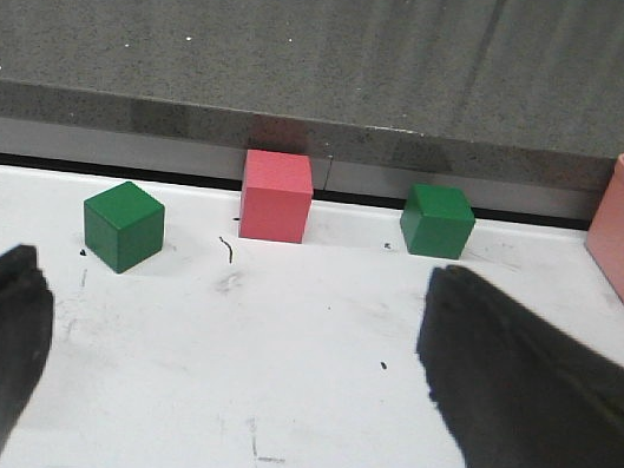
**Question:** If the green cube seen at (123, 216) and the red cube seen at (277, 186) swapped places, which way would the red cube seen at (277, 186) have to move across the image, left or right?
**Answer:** Left.

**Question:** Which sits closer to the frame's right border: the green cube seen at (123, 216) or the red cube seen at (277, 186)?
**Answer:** The red cube.

